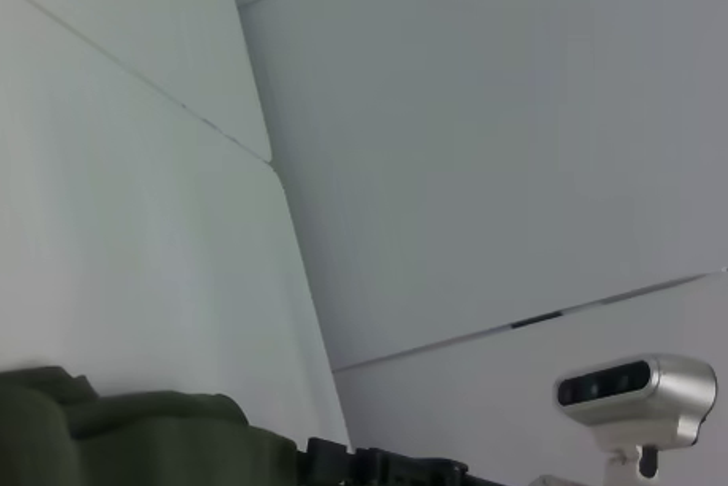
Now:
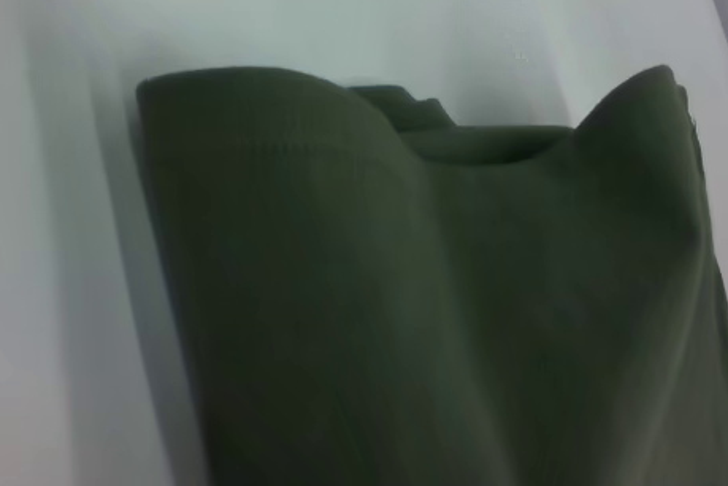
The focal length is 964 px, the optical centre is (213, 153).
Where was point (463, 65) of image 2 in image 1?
[125, 327]
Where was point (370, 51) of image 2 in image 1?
[63, 314]
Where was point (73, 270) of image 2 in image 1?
out of view
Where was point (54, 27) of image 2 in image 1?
out of view
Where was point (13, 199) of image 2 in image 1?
out of view
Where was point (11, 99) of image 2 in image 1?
out of view
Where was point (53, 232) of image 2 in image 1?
out of view
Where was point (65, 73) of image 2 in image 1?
out of view
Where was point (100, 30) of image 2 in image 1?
out of view
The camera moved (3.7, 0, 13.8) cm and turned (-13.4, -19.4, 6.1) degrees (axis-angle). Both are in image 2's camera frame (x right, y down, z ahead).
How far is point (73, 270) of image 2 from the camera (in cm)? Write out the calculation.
Same point in image 1: out of view, so can't triangulate
Estimated depth ≈ 20.1 cm
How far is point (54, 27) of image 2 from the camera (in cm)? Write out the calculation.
Same point in image 1: out of view, so can't triangulate
Estimated depth ≈ 21.8 cm
